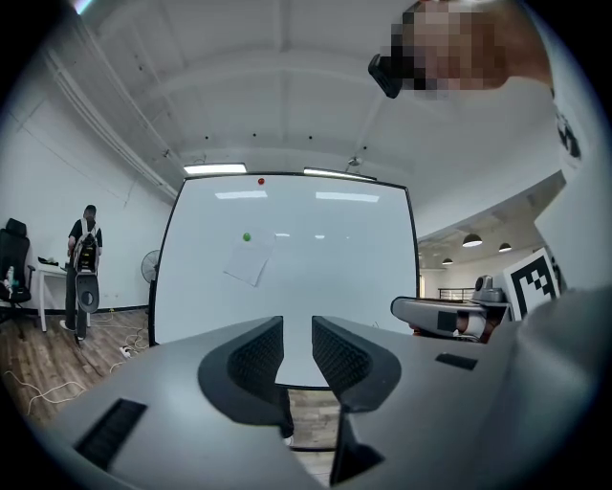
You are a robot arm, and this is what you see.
Point (279, 273) — depth in inches? Answer in a sentence.
Answer: Along the camera's viewing axis, point (279, 273) is 20.0 in out.
If you measured from the camera, how much farther would point (273, 157) be than point (407, 287) in inches? Answer in a sentence.
Answer: With point (407, 287) set to zero depth, point (273, 157) sits at 97.4 in.
please estimate depth for point (396, 237)
Answer in inches. Answer in a sentence.
Answer: Relative to the camera, point (396, 237) sits at a depth of 21.7 in.
What distance is point (282, 206) from the camera at in inches? Answer in a sentence.
Answer: The photo places point (282, 206) at a depth of 22.8 in.
does point (322, 213) sit further than 14 in away from the lens
Return a boolean.
Answer: True
Work out how far point (348, 269) is from the camera's viewpoint. Answer in inches. Answer in a sentence.
Answer: The photo places point (348, 269) at a depth of 20.3 in.
